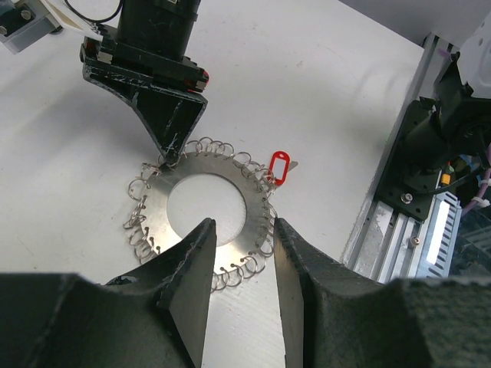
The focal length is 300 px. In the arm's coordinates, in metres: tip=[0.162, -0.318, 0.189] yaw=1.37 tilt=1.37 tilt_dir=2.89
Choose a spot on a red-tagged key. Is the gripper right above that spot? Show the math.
Red-tagged key: pixel (280, 161)
Spot straight below the gripper: (210, 283)
Gap right in the image ≈ 0.075 m
Gap up in the image ≈ 0.148 m
Image right, in the arm's axes = (cos(yaw), sin(yaw)) = (cos(1.37), sin(1.37)) = (0.199, 0.980)
Image up, in the arm's axes = (-sin(yaw), cos(yaw)) = (-0.980, 0.199)
Move = gap right · image right + gap up · image up = 0.075 · (0.199, 0.980) + 0.148 · (-0.980, 0.199) = (-0.130, 0.103) m
Target = tip + move = (0.162, -0.318) + (-0.130, 0.103) = (0.032, -0.215) m
Distance to move = √((-0.130)² + 0.103²) = 0.166 m
Lined up (within 0.02 m)? 0.166 ≥ 0.02, so no
